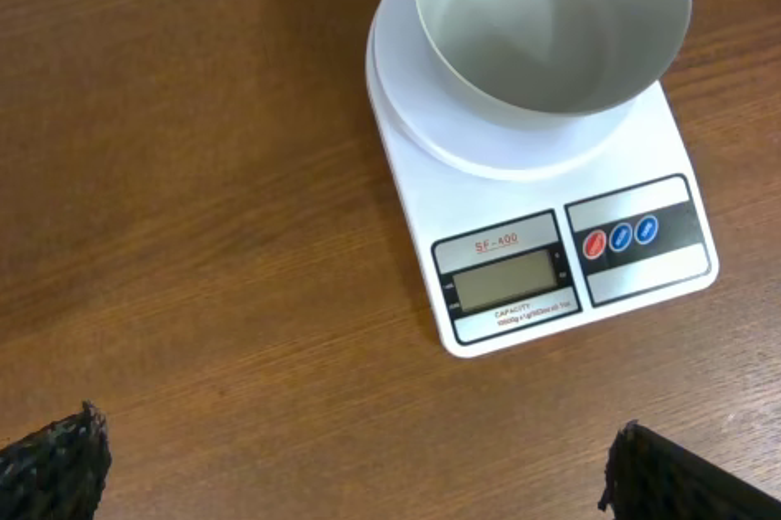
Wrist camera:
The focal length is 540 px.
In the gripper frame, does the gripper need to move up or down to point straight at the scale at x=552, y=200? It's down in the gripper's frame.
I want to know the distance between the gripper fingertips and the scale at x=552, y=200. Something like 21.9 cm.
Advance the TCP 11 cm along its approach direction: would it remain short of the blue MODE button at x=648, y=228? yes
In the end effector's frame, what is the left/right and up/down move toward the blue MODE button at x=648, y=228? Shift 14.9 cm right and 3.6 cm down.
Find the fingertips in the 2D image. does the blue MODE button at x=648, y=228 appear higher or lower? In the 2D image, the blue MODE button at x=648, y=228 appears higher than the fingertips.
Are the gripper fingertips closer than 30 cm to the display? yes
